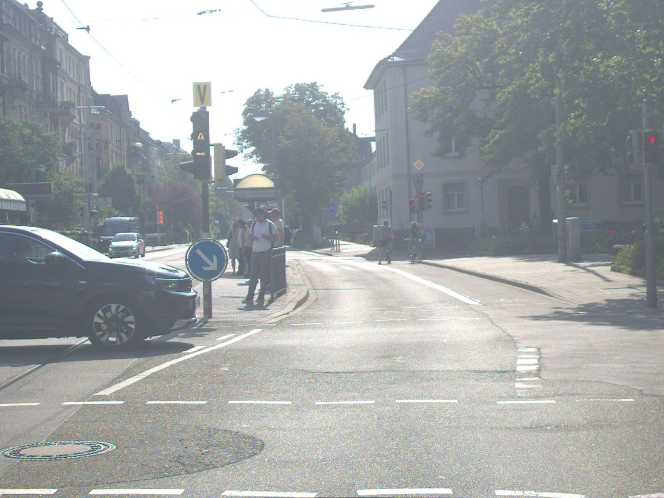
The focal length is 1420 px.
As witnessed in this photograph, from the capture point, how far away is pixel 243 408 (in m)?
11.5

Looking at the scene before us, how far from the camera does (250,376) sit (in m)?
14.0

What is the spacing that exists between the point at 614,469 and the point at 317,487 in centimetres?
193

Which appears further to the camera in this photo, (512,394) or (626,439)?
(512,394)

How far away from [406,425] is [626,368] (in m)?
4.07

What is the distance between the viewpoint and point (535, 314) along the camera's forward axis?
23338 millimetres

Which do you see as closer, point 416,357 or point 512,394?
point 512,394

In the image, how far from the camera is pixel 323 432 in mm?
10210

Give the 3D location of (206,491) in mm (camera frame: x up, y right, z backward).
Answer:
(-1344, -697, -7932)

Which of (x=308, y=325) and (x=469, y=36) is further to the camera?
(x=469, y=36)

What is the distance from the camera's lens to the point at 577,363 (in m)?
15.0

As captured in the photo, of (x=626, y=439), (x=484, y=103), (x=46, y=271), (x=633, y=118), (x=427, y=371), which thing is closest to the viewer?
(x=626, y=439)

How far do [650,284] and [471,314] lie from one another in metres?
7.80

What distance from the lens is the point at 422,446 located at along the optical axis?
9466mm

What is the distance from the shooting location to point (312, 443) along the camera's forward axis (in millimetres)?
9639

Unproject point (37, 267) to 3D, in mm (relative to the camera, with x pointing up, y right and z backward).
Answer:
(-217, -3568, -17240)

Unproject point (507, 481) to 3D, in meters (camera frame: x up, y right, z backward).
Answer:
(-1.35, 1.02, -8.29)

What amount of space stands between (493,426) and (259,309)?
14.3 meters

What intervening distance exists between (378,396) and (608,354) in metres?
4.23

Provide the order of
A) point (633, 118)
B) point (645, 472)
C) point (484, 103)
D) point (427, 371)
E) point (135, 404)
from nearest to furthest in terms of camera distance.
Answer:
point (645, 472)
point (135, 404)
point (427, 371)
point (633, 118)
point (484, 103)

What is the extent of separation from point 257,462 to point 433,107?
2504 inches

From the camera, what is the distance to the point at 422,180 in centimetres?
7784

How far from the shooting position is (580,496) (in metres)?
7.86
